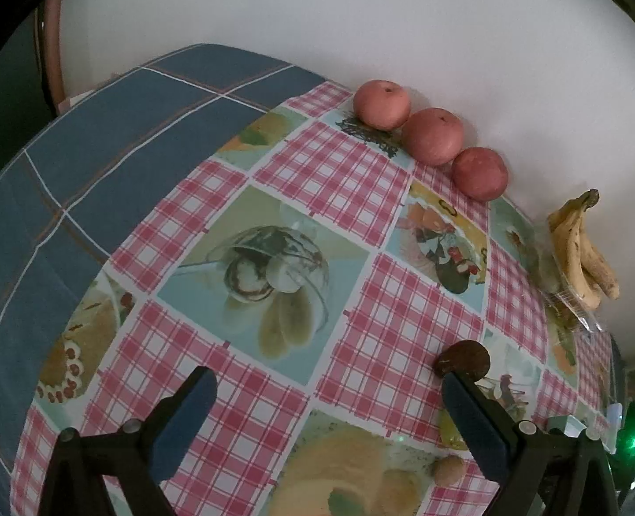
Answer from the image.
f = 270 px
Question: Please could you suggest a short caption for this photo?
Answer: Gripper above fruit on a checked tablecloth

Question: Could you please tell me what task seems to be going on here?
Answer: Picking up or sorting fruit

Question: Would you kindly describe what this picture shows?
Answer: A dark two-fingered gripper reaches over a table with a red and white checked, picture-printed cloth, where three reddish round fruits, some bananas, a dark brown fruit and a small tan round item are laid out near a pale wall.

Question: What is the depth value of pixel (232,482)? Give it in centimeters. No need to be exact. Digits only.
Answer: 11

